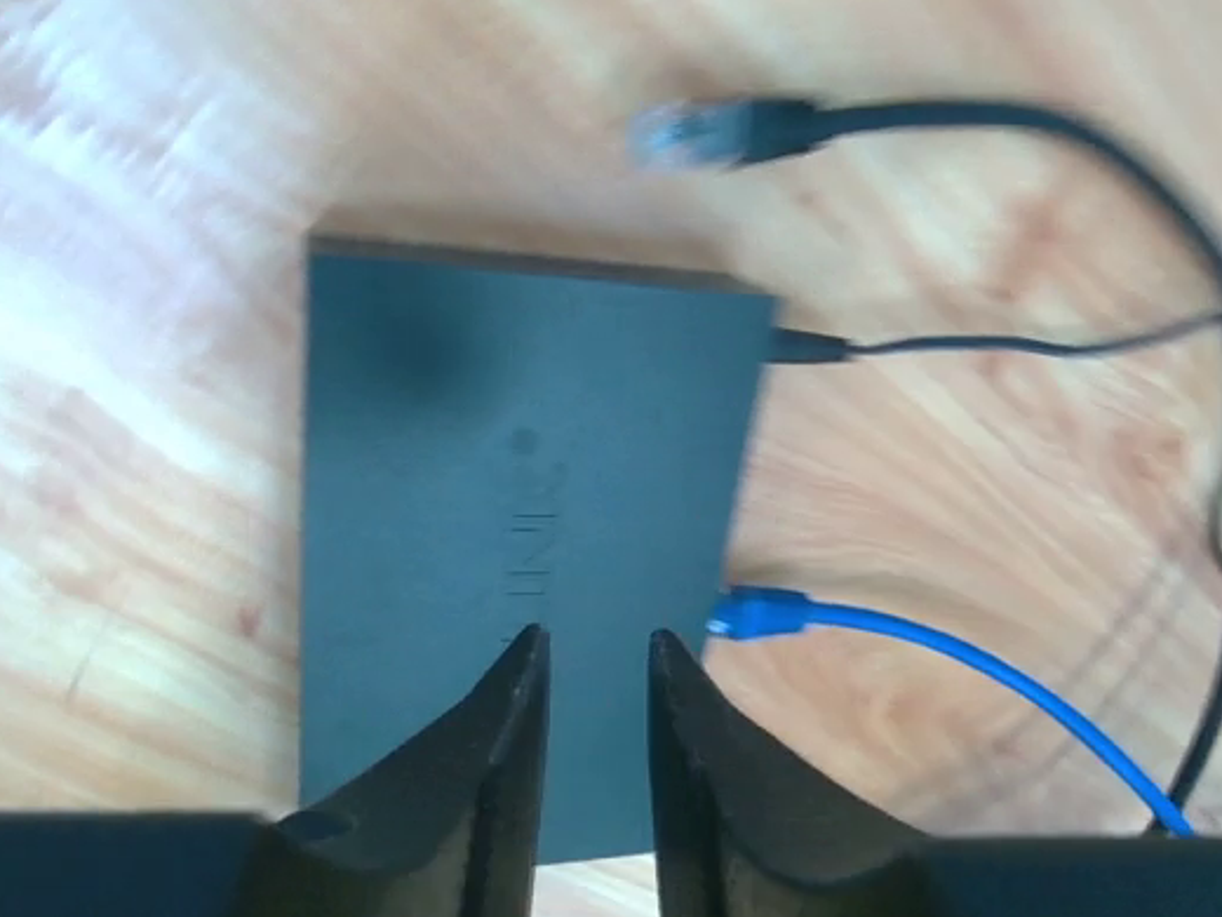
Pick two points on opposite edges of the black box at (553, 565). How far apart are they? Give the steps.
Real size ≈ 9.7 cm
Opposite edges: (305, 541), (719, 582)
Size in the image = sqrt((719 - 305)^2 + (582 - 541)^2) = 416 px
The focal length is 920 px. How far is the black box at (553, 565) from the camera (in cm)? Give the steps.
Distance from the camera = focal length * real size / size in the image = 920 * 9.7 / 416 = 21.5 cm
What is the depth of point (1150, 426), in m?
0.277
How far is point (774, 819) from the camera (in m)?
0.077
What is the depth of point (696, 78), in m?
0.197
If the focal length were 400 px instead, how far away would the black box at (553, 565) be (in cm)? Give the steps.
Distance from the camera = focal length * real size / size in the image = 400 * 9.7 / 416 = 9.3 cm
